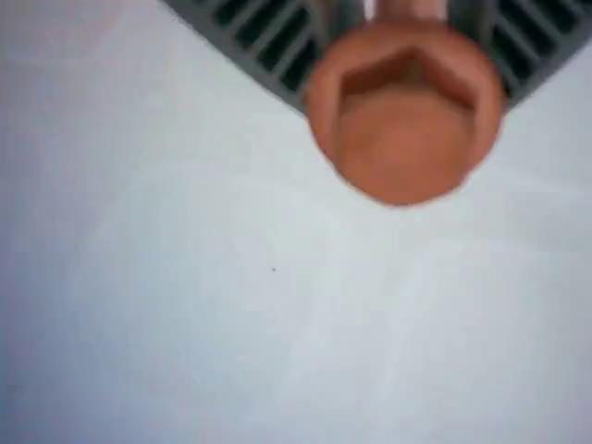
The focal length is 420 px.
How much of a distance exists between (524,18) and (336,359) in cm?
20.8

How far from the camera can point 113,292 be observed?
0.229 meters

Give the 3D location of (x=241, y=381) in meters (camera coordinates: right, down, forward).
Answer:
(-0.032, 0.095, 0.249)

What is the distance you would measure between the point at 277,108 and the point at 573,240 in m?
0.164

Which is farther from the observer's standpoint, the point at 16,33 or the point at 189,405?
the point at 189,405

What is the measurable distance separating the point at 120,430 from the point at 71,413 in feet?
0.104

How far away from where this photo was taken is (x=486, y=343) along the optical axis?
237 mm

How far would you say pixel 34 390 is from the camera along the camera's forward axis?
0.254 m

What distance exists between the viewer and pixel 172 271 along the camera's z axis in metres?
0.224

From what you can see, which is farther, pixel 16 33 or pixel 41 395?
pixel 41 395

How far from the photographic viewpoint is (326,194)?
0.208 metres

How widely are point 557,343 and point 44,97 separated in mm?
295

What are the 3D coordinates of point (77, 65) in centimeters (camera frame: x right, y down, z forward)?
(-9.8, -7.0, 18.8)

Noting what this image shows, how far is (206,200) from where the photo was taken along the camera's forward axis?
210 millimetres

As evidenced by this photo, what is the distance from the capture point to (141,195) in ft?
0.688

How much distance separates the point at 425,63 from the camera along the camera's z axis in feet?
0.207
